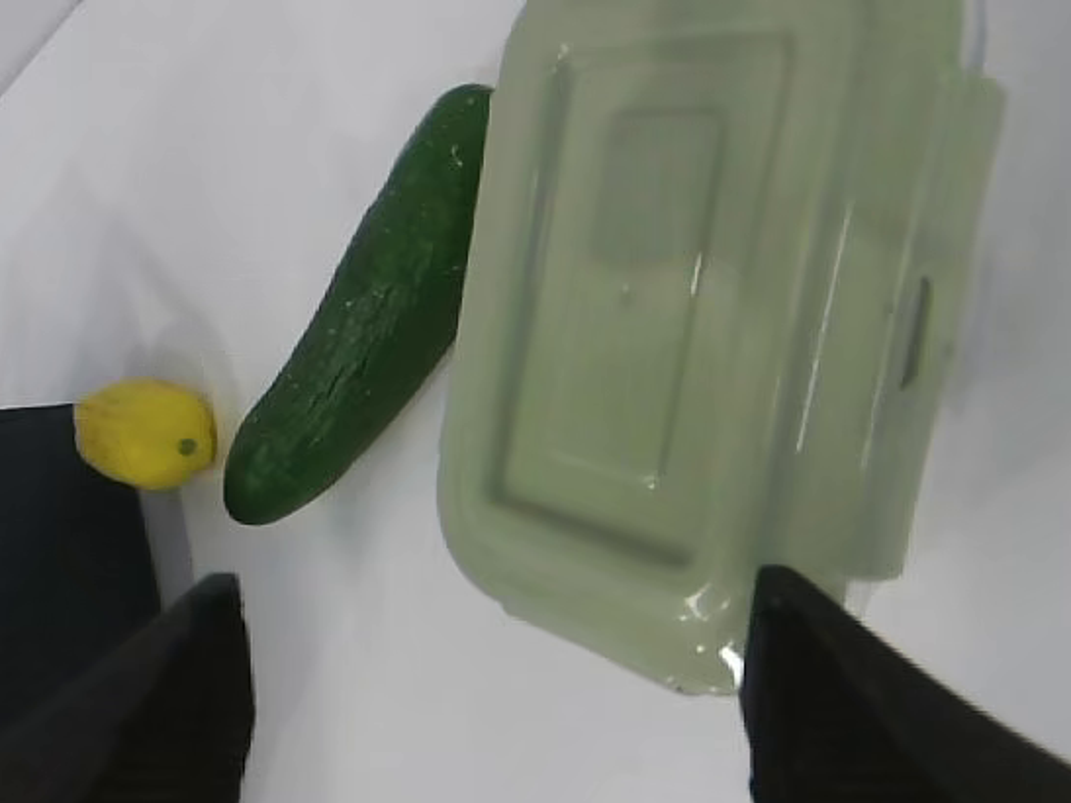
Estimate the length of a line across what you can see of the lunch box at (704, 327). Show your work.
Actual size ≈ 10.5 cm
Opposite edges: (464, 291), (948, 365)
Size in the image = sqrt((948 - 464)^2 + (365 - 291)^2) = 490 px
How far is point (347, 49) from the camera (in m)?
0.361
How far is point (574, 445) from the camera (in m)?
0.199
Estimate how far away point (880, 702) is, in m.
0.086
